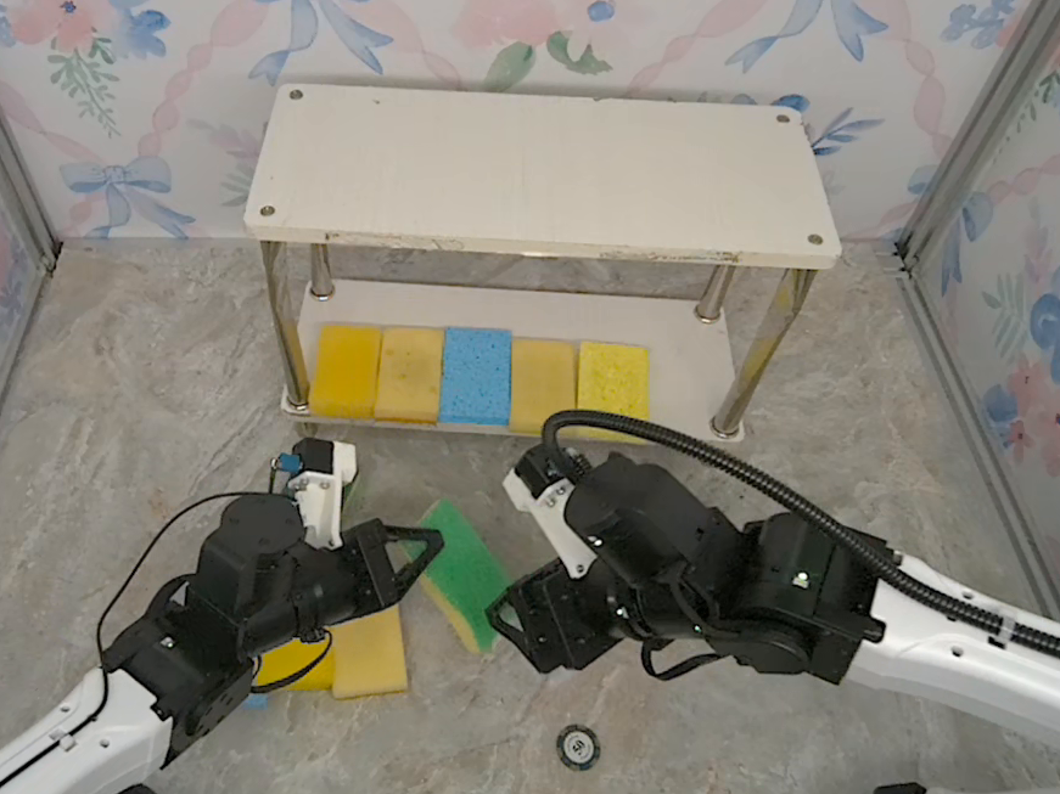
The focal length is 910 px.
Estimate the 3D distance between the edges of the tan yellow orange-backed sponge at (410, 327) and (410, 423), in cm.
11.5
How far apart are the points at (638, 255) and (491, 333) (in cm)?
30.4
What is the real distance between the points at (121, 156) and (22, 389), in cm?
31.6
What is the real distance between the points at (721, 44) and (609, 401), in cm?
43.5
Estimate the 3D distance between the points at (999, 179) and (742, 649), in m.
0.873
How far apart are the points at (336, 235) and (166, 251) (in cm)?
53.9
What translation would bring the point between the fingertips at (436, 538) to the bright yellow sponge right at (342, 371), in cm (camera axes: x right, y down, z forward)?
-9.9, -13.6, 19.9
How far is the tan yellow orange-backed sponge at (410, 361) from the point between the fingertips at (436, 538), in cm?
26.6
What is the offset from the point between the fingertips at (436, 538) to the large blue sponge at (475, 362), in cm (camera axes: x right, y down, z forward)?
4.5, -14.5, 22.8
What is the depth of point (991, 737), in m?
0.836
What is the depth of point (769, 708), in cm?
85.7
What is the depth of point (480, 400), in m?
0.979
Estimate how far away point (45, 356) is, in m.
1.122
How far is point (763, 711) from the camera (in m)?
0.855
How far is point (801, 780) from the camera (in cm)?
81.5
